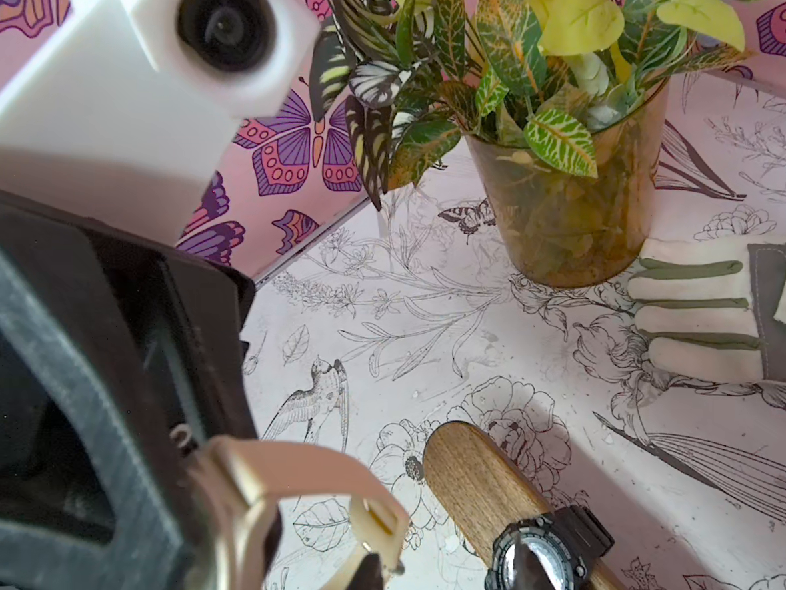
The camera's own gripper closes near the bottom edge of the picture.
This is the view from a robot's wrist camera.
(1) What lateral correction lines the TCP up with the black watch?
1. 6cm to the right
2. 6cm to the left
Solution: 1
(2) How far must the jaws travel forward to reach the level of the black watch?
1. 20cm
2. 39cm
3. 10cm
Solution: 3
